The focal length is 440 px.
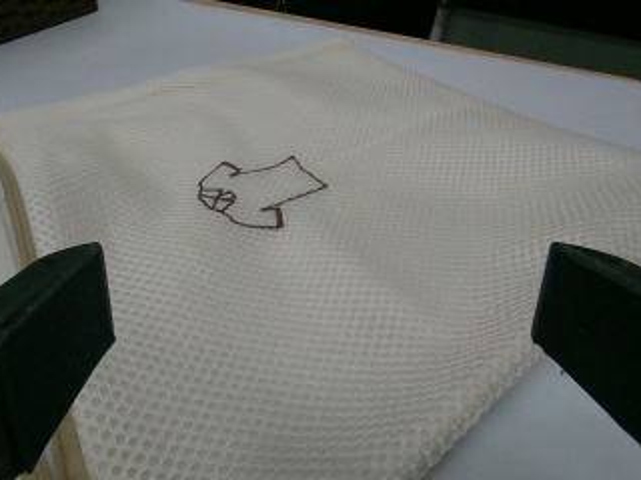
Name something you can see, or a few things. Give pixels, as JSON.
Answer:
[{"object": "mesh", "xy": [339, 301]}]

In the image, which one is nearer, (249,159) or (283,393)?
(283,393)

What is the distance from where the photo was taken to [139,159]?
0.238 metres

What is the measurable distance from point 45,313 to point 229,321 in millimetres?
101

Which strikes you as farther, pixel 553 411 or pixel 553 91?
pixel 553 91

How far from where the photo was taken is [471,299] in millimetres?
185

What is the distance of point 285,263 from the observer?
0.192m

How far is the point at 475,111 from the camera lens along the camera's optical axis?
0.288 meters

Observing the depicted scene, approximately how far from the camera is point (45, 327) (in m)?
0.066

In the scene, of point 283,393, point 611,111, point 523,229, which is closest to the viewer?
point 283,393

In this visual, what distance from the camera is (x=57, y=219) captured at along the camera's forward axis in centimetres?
17.9

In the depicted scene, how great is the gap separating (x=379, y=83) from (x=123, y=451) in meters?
0.284

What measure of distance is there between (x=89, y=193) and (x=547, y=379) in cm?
21.3

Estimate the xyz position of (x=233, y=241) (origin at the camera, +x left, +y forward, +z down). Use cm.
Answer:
(4.0, 19.7, 0.0)

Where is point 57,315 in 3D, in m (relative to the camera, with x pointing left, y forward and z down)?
(0.044, 0.069, 0.013)

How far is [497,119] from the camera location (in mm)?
279

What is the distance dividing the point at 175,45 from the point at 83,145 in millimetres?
185

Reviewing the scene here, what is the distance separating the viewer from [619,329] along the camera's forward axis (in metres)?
0.078
